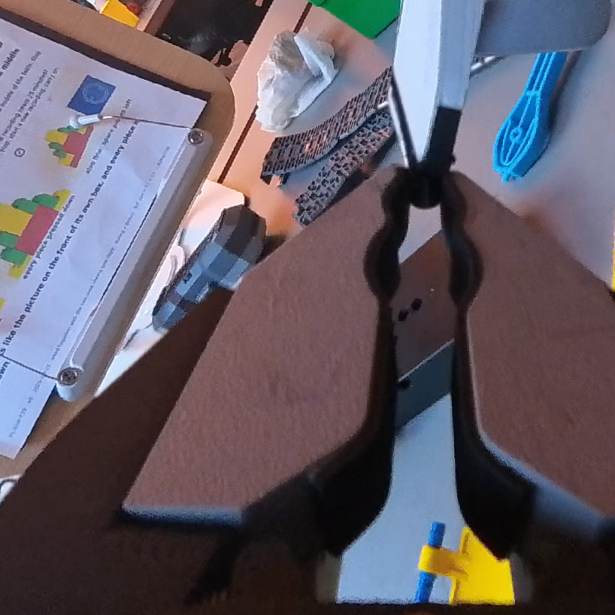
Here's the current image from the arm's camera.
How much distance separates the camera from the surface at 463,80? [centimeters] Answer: ~11.9 cm
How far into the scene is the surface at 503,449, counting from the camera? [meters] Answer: ~0.070 m
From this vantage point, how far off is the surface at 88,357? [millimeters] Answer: ~448 mm
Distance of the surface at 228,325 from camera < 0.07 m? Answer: Nope
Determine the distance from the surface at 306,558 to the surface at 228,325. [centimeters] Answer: ~3.4 cm
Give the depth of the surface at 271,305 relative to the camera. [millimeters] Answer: ~96 mm
